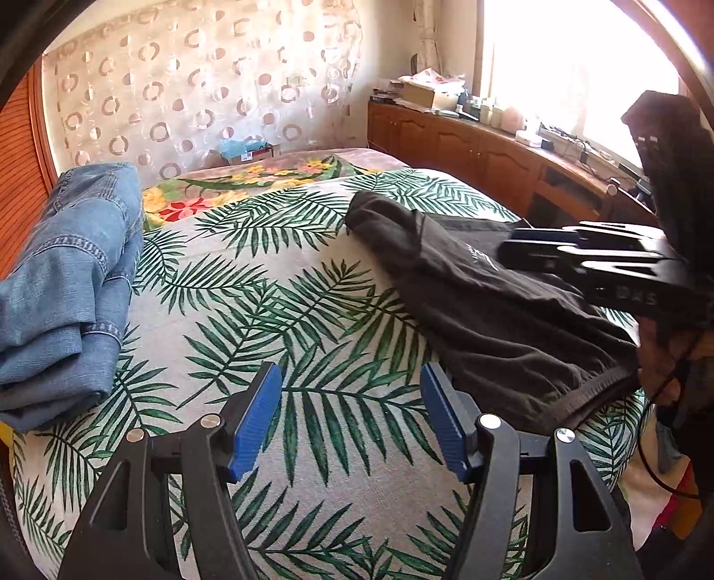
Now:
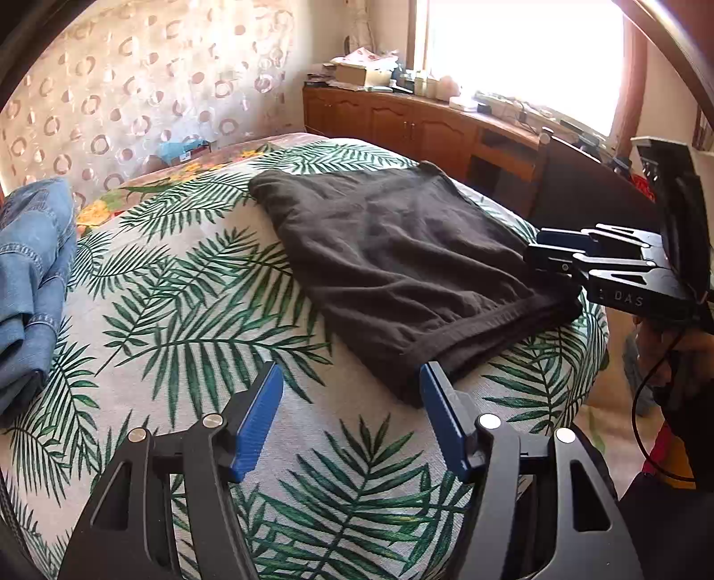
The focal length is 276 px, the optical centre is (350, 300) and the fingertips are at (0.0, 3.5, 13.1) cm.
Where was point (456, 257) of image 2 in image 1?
[560, 329]
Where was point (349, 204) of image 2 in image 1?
[465, 256]
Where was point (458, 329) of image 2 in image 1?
[570, 402]
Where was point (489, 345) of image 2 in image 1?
[585, 415]
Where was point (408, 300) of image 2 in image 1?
[536, 373]
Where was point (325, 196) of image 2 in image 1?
[442, 243]
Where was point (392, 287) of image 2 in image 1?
[523, 360]
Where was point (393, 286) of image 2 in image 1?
[524, 359]
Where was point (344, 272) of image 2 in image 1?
[472, 335]
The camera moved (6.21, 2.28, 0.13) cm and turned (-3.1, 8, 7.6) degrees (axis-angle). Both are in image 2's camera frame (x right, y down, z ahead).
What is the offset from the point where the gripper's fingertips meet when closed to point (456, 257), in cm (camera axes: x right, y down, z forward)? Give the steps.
In image 1: (560, 329)
Lens distortion: too large to triangulate
Depth by eye: about 18.7 cm
Right of the camera: about 7.6 cm
Down from the camera: about -3.1 cm
From the fingertips = (right, down, depth) - fingertips = (7.6, -3.1, 18.7) - (0.0, 3.5, 13.1) = (7.6, -6.6, 5.6) cm
If I closed now, would that point be between the fingertips? no
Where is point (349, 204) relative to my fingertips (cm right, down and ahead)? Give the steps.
In image 1: (465, 256)
Lens distortion: too large to triangulate
Depth by eye: about 23.4 cm
Right of the camera: about -0.1 cm
Down from the camera: about -8.5 cm
From the fingertips = (right, down, depth) - fingertips = (-0.1, -8.5, 23.4) - (0.0, 3.5, 13.1) = (-0.1, -12.0, 10.3) cm
If I closed now, would that point be between the fingertips? no
